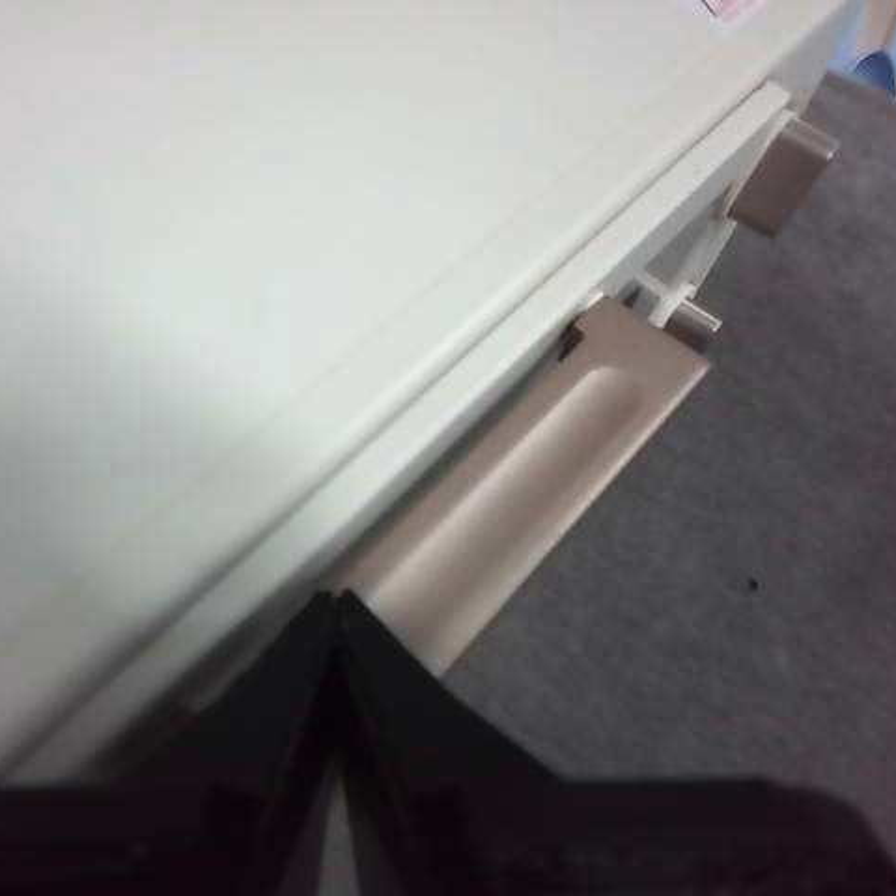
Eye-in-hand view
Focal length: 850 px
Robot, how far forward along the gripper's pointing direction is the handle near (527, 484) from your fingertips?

Around 31 mm forward.

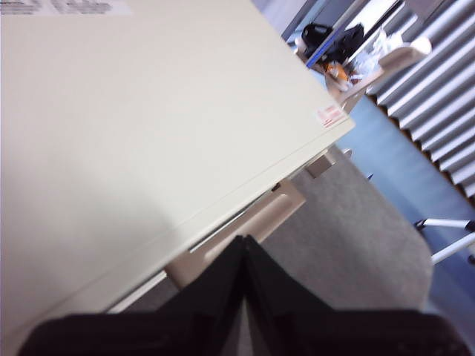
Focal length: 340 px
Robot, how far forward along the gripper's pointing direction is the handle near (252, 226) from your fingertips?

Around 102 mm forward.

